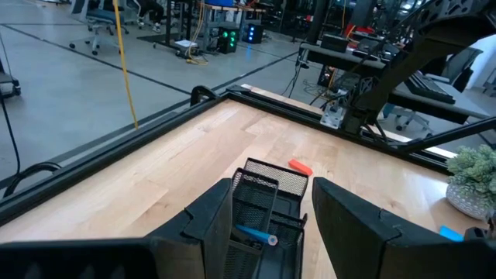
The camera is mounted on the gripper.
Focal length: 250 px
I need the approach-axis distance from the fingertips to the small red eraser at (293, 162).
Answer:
around 14.9 in
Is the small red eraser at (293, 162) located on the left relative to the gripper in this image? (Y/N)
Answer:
N
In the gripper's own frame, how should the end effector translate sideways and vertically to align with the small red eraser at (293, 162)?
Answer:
3.1 in to the right, 6.4 in down
